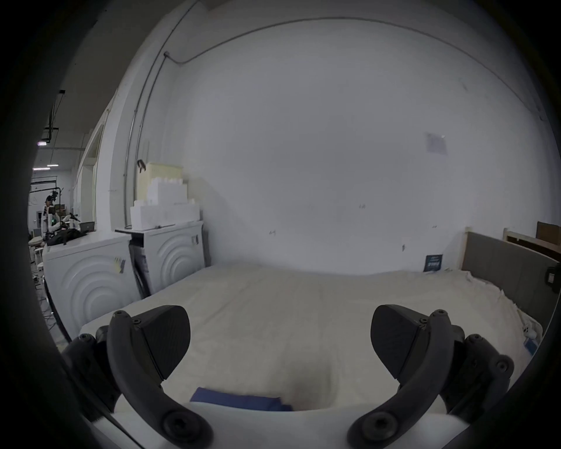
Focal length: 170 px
Depth comparison of pixel 179,126 and pixel 299,267: the farther is pixel 179,126.
Looking through the camera, pixel 252,97 is about 1149 mm away.
Along the camera's viewing axis, pixel 327,188 is 1092 mm out.
From pixel 376,137 to pixel 252,97 it is 1061 mm.
The camera sees pixel 331,206 at a depth of 1098 mm.
Pixel 376,137 has a depth from the camera of 939 mm.
